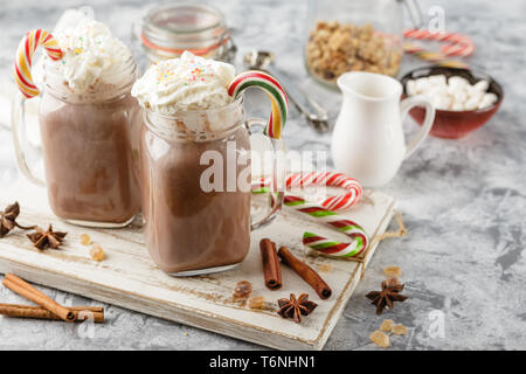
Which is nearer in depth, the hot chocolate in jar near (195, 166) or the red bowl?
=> The hot chocolate in jar.
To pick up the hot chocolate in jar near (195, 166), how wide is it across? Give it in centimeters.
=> 10.5cm.
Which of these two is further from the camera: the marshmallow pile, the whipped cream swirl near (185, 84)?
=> The marshmallow pile.
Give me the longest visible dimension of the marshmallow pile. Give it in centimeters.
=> 9.6cm.
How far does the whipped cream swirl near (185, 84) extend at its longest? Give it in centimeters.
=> 7.8cm.
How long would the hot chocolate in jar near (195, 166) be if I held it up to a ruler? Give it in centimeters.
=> 17.4cm.
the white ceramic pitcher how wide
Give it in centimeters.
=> 8.9cm.
